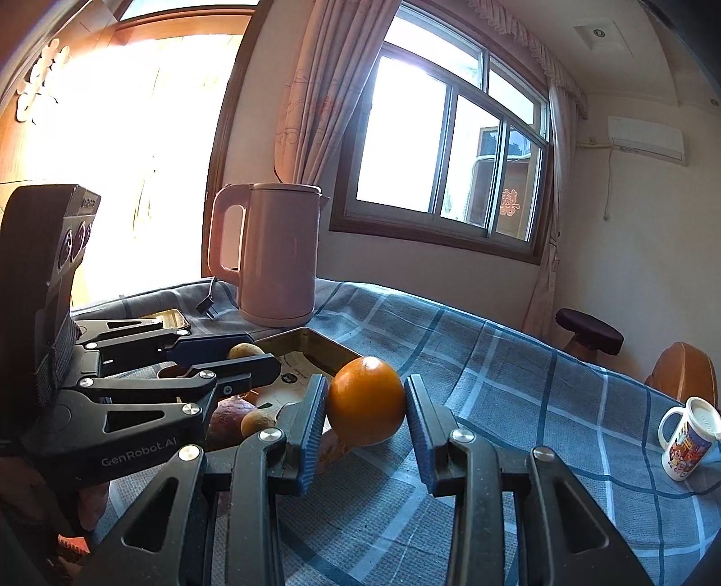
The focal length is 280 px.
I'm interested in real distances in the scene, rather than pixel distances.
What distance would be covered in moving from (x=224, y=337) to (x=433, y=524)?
20.1cm

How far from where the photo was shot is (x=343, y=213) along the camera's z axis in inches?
46.31

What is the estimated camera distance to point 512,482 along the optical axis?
0.199 ft

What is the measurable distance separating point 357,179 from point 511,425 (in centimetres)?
118.0

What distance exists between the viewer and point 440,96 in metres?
1.209

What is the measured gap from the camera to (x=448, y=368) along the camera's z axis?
36.6 centimetres

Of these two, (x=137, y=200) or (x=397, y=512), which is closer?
(x=397, y=512)

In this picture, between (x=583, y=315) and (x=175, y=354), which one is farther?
(x=583, y=315)

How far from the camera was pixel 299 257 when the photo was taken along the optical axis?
43.1 cm

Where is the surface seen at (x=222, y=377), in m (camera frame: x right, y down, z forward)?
(-0.070, 0.033, 0.122)

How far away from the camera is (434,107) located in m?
1.226

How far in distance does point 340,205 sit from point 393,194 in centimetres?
35.4

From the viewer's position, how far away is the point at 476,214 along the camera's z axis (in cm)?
167.1

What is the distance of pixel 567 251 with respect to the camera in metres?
1.936

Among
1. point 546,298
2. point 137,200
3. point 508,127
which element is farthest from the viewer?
point 546,298

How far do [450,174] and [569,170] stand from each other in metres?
1.213

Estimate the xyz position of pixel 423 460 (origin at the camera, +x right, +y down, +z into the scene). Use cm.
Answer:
(1.9, 4.7, 7.6)

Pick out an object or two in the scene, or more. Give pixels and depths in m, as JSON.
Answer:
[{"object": "orange", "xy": [366, 400], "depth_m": 0.104}, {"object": "bench", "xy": [590, 330], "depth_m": 1.421}]
